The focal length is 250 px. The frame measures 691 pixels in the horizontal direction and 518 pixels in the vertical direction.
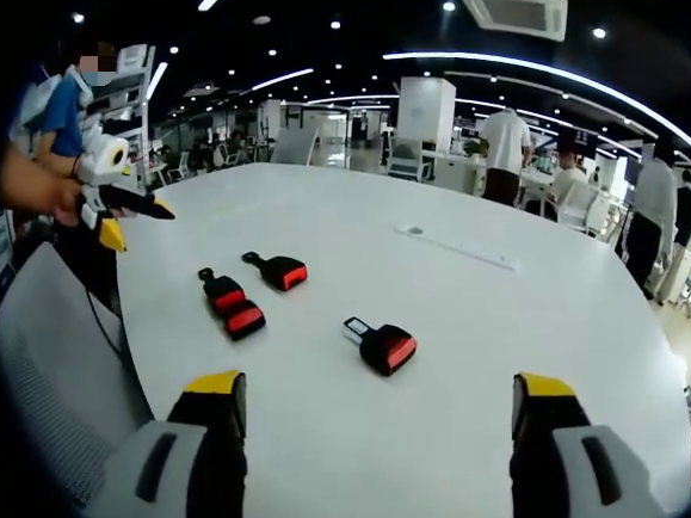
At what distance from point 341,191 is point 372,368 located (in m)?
0.77

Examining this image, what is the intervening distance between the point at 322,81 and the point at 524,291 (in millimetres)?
7164

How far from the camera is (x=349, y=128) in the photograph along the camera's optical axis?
19.343 ft

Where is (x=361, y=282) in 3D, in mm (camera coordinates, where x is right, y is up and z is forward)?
(25, -37, 400)

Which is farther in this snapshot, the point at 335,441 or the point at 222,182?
the point at 222,182

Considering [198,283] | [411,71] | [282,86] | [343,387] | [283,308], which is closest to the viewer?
[343,387]

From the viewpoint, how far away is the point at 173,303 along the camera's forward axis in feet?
1.10

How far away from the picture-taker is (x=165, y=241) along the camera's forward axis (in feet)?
1.79

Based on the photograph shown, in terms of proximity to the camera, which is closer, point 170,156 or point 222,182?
point 222,182

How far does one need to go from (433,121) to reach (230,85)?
17.297ft

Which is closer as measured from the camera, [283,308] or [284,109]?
[283,308]

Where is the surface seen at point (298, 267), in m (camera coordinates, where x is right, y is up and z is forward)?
(-0.071, -0.013, 0.382)

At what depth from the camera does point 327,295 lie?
0.37 metres

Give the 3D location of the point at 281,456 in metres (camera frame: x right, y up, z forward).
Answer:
(-0.060, -0.168, 0.162)

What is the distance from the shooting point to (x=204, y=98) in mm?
5221

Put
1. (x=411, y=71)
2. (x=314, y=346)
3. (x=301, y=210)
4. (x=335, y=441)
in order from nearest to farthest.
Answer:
(x=335, y=441) < (x=314, y=346) < (x=301, y=210) < (x=411, y=71)

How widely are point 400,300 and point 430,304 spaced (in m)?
0.04

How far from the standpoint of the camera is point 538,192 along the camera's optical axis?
209.9cm

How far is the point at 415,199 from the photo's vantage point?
2.805ft

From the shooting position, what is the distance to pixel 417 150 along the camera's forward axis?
2.92 meters

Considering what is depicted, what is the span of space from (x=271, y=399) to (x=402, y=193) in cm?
84.8

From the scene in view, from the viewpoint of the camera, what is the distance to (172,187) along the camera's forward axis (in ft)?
3.98

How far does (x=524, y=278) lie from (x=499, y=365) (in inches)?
10.05
